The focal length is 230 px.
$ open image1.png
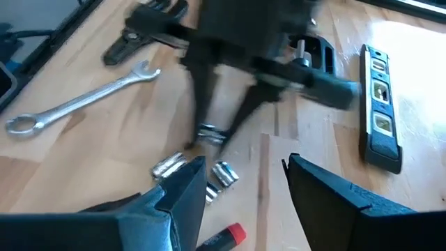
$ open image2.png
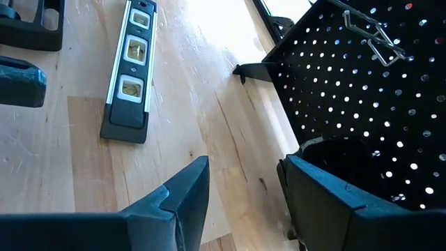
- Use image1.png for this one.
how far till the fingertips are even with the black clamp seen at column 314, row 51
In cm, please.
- approx. 22.1cm
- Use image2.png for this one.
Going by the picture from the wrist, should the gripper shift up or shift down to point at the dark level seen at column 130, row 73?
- up
